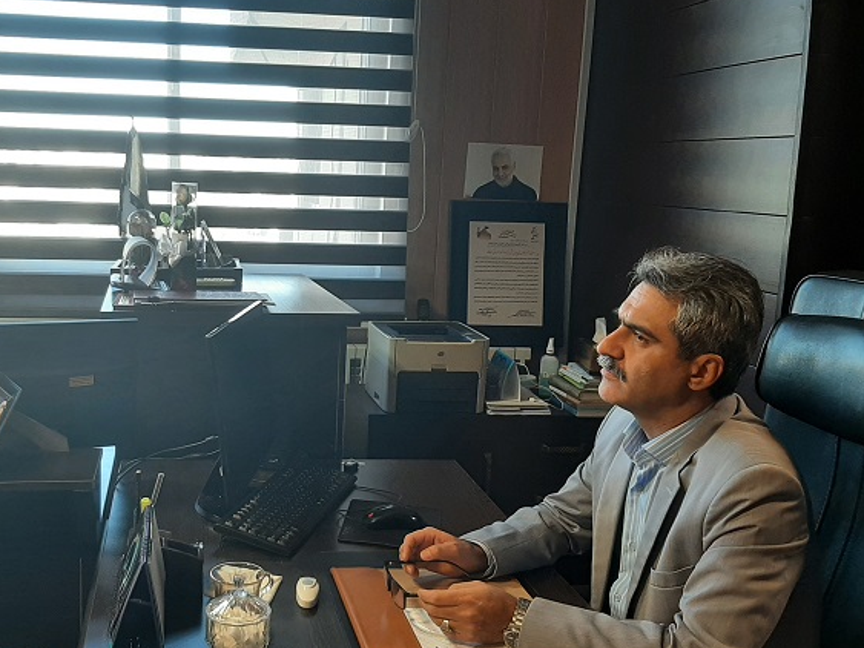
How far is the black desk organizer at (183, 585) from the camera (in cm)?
147.7
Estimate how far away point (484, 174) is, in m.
3.542
